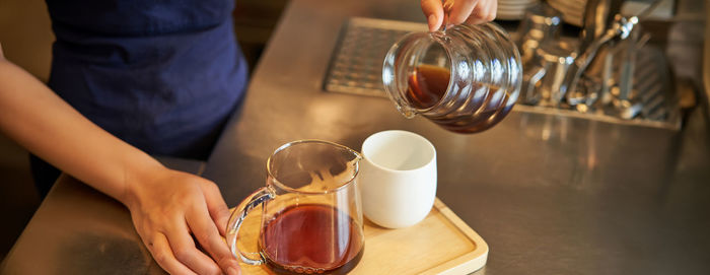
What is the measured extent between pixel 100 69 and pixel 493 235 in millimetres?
705

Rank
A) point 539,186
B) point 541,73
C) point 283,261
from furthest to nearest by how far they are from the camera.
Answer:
point 541,73
point 539,186
point 283,261

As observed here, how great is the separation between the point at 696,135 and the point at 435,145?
0.47 m

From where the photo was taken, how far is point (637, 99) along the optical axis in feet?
3.78

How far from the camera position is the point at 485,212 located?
893mm

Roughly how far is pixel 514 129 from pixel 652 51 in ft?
1.53

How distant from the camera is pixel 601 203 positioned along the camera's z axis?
925 mm

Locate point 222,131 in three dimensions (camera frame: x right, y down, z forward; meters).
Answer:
(-0.24, -0.01, 1.12)

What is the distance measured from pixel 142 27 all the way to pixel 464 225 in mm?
619

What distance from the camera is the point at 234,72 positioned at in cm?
121

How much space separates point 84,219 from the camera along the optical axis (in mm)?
841

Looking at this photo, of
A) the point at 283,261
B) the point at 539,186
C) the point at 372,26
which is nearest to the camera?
the point at 283,261

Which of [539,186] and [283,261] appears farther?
[539,186]

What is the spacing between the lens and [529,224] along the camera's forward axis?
34.5 inches

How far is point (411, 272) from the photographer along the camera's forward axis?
75 cm

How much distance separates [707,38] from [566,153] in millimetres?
410

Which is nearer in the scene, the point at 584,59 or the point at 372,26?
the point at 584,59

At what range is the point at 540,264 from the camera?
31.9 inches

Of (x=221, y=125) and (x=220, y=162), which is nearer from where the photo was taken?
(x=220, y=162)

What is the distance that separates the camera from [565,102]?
3.79 ft

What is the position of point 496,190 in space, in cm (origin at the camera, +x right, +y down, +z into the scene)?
(22, 8, 94)

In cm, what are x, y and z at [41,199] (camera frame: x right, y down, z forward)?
(-61, 12, 117)

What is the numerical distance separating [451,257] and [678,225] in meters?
0.37
